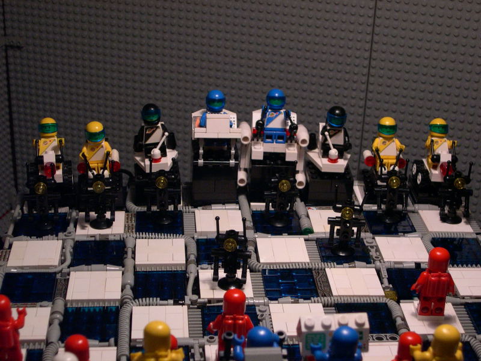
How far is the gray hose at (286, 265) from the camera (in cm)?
60.4
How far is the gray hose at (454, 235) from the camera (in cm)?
63.8
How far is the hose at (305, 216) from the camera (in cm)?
65.8
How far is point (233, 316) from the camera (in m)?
0.49
